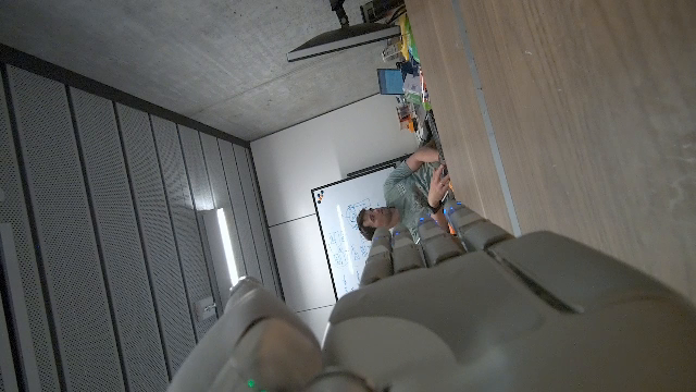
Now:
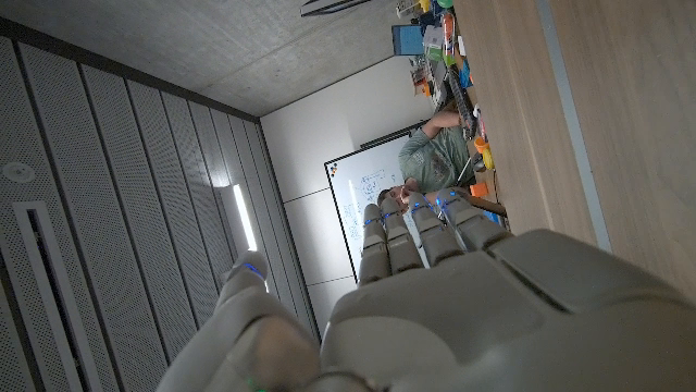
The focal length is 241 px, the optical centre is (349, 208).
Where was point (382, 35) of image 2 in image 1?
[370, 74]
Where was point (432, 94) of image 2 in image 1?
[416, 130]
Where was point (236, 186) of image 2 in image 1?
[220, 210]
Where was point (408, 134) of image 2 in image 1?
[393, 166]
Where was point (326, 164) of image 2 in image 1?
[313, 191]
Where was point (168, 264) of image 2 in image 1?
[139, 289]
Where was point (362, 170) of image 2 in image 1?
[348, 198]
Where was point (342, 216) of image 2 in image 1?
[326, 242]
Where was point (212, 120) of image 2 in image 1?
[201, 144]
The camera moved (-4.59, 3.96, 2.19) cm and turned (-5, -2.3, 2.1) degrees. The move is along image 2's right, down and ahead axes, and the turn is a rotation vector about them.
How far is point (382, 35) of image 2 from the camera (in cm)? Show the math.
Same point in image 1: (370, 74)
Lens distortion: small, but non-square pixels can throw off triangulation
Estimated depth ≈ 193.7 cm
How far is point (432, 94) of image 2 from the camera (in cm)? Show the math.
Same point in image 1: (416, 130)
Lens distortion: small, but non-square pixels can throw off triangulation
Estimated depth ≈ 191.2 cm
